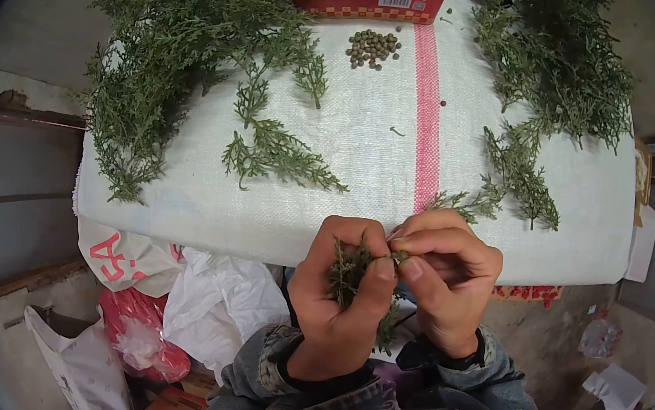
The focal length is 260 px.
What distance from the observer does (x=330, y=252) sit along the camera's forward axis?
0.504ft

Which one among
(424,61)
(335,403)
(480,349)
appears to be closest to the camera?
(335,403)

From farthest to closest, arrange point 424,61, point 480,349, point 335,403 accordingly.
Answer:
point 424,61 → point 480,349 → point 335,403

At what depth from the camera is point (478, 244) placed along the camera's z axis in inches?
6.27

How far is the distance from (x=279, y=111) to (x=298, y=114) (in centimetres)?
2.3

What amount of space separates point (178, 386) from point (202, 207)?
152.7cm

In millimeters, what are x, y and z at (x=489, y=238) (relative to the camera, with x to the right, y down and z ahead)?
(198, 39, 269)

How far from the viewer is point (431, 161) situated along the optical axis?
0.273 m

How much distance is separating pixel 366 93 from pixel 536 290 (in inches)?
52.41

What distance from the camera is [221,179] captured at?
0.292 meters

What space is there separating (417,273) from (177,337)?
2.658 ft

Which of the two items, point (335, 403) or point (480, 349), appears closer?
point (335, 403)

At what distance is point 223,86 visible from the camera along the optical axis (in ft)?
0.952

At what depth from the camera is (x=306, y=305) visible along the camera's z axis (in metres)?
0.153

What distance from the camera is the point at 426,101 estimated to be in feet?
0.889

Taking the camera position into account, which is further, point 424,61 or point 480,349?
point 424,61

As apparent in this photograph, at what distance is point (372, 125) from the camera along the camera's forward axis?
0.910 ft

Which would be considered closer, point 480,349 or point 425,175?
point 480,349

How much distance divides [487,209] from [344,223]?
0.202m

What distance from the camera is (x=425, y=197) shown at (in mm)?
275

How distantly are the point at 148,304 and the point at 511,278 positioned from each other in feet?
4.241

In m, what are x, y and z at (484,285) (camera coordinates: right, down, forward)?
(0.117, 0.060, 0.161)

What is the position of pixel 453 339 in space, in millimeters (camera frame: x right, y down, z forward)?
(98, 105, 164)
